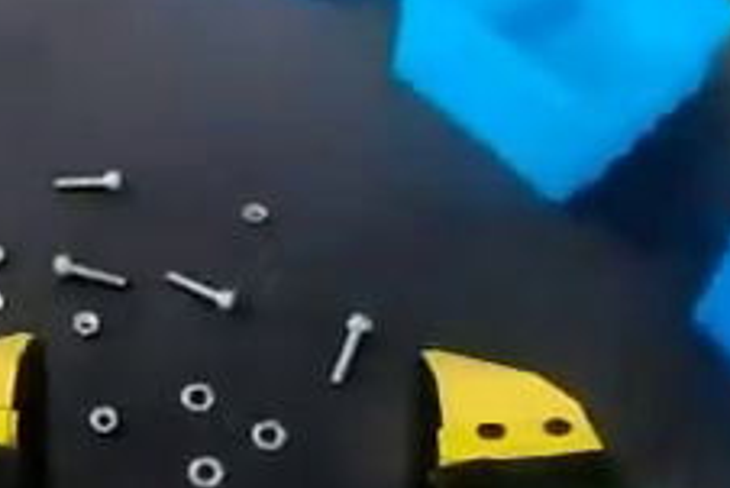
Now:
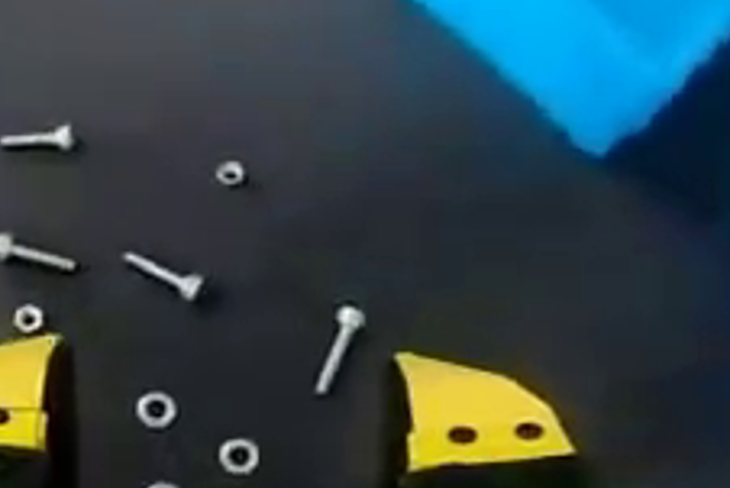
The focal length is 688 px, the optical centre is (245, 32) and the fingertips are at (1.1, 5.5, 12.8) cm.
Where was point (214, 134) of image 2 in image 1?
[237, 180]
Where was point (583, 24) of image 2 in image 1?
[547, 95]
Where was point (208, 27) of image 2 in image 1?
[229, 97]
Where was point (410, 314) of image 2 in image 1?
[413, 324]
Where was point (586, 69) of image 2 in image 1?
[549, 132]
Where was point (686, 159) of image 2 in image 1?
[635, 203]
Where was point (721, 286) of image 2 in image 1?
[671, 304]
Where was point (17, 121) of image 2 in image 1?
[67, 168]
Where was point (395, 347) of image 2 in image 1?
[421, 346]
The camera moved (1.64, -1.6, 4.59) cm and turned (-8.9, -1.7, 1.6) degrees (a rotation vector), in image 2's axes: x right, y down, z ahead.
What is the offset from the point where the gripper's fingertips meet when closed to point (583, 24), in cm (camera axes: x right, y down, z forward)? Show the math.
In image 1: (547, 95)
Lens distortion: too large to triangulate
Estimated depth: about 19.2 cm
Right of the camera: about 10.3 cm
Down from the camera: about -0.3 cm
Offset = (right, down, depth) - fingertips = (10.3, -0.3, 19.2) - (1.1, 5.5, 12.8) = (9.2, -5.8, 6.4) cm
Is that point where the fingertips would close? no
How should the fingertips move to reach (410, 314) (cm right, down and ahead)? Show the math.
In image 1: (413, 324)
Lens distortion: noticeable, but triangulation still works here
Corrected for the turn = (413, 324) rotated by (8.9, 1.7, -1.6) degrees = (432, 202)
Disparity in y = 202 - 314 = -112 px
Pixels from centre = 202 - 32 = 170 px
Depth = (focal length * move down - pixels from centre * move ahead) / disparity = (688 * (-1.6) - 170 * 4.59) / (-112) = (-1100.8 - 780.3) / (-112) = -1881.1 / (-112) = 16.8 cm
Right of the camera: about 4.4 cm
Down from the camera: about 7.5 cm
Offset = (right, down, depth) - fingertips = (4.4, 7.5, 16.8) - (1.1, 5.5, 12.8) = (3.3, 2.0, 4.0) cm
Is that point where the fingertips would close? no
